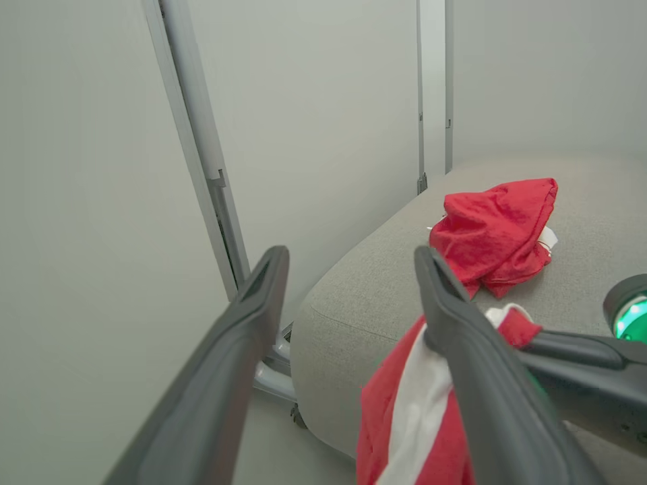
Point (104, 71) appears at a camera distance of 45.9 centimeters.
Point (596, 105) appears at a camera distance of 97.5 centimeters.
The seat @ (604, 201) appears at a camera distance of 55.0 centimeters.
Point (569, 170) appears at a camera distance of 75.4 centimeters.
